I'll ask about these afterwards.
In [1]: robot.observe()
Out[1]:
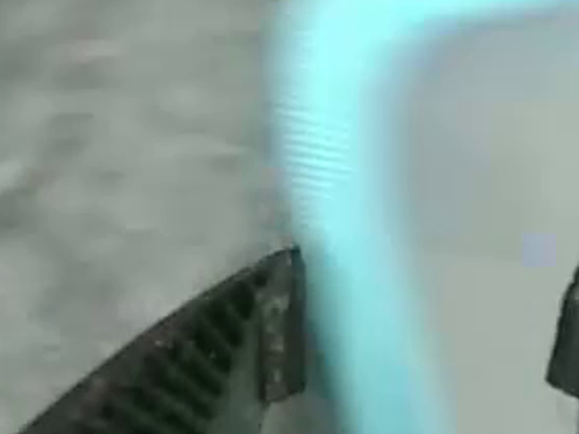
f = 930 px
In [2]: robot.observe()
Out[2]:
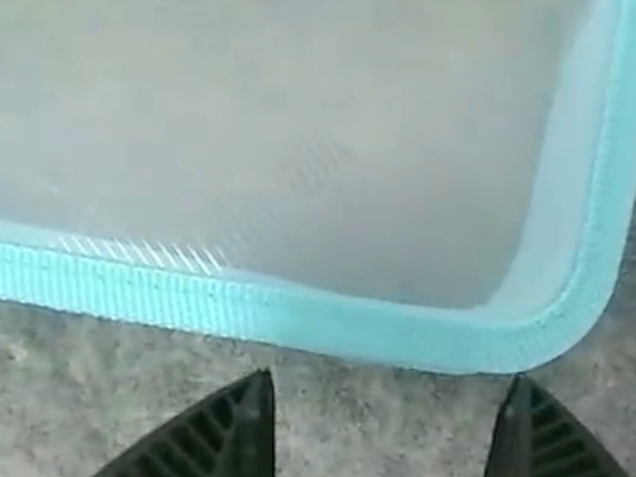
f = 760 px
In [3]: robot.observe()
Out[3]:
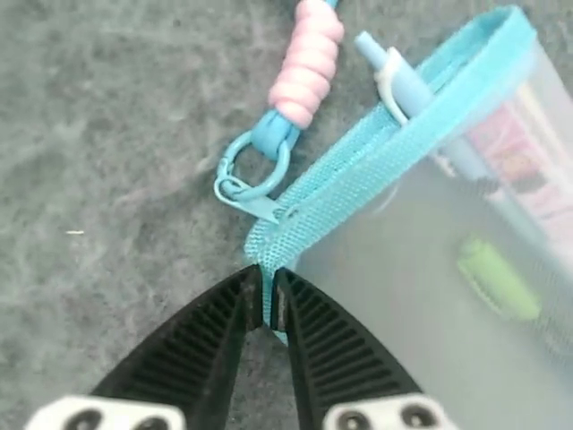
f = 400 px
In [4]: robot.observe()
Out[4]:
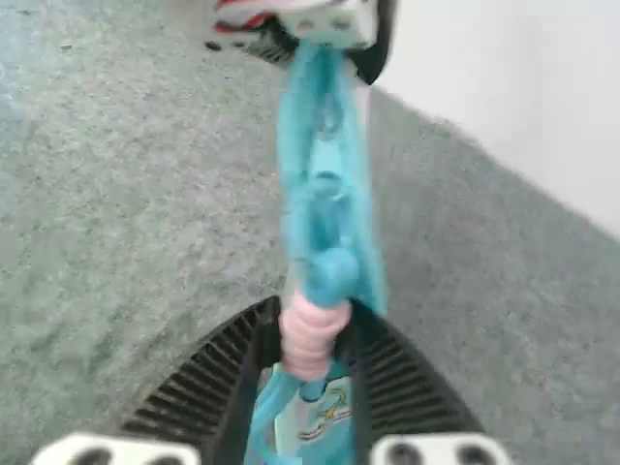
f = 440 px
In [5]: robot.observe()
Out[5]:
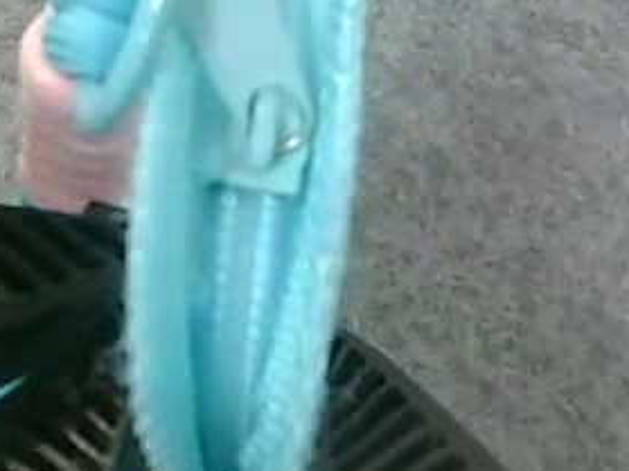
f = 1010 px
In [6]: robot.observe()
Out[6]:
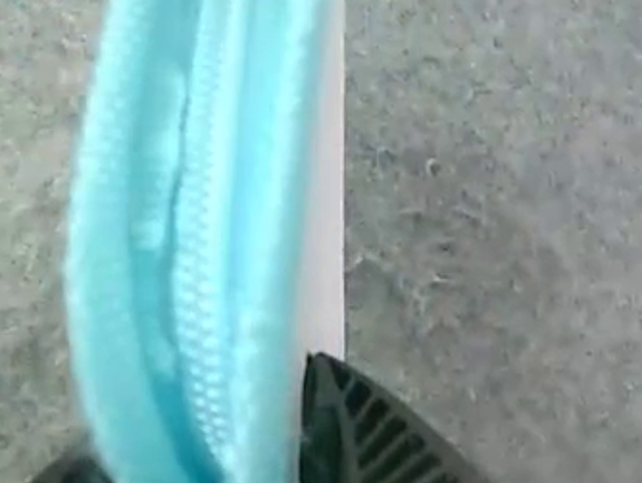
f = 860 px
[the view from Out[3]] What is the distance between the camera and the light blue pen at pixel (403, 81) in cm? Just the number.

12.2

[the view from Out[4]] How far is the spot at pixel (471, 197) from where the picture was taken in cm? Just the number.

42.6

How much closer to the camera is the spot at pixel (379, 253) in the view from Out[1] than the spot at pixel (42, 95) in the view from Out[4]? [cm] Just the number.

23.5

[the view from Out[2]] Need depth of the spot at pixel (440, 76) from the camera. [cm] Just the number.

15.8

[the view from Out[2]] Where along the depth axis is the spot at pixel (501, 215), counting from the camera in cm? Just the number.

15.5

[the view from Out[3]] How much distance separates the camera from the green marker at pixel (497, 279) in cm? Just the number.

15.6

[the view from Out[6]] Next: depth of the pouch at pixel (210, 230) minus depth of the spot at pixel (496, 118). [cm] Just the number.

-23.3

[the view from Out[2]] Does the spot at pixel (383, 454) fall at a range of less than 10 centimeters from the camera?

No.

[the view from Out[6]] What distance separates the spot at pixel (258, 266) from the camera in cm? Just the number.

10.2

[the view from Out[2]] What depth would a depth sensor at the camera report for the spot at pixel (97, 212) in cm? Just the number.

15.7

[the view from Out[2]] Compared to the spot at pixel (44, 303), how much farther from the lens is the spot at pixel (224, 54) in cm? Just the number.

2.3

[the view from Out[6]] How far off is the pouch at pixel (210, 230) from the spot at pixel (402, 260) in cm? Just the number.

20.7

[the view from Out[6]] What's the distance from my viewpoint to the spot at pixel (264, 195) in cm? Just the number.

10.3

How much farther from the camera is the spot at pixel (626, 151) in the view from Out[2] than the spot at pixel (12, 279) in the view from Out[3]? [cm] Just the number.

4.1

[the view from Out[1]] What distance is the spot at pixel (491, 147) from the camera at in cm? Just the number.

16.2

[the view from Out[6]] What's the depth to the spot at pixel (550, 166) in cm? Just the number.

33.0

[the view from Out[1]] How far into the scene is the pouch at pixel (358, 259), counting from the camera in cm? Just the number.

15.8

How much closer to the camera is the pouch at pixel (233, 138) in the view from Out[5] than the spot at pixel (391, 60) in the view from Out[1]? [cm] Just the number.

4.5

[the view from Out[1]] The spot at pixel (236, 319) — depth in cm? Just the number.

11.7

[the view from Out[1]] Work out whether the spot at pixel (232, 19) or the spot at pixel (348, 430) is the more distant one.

spot at pixel (348, 430)

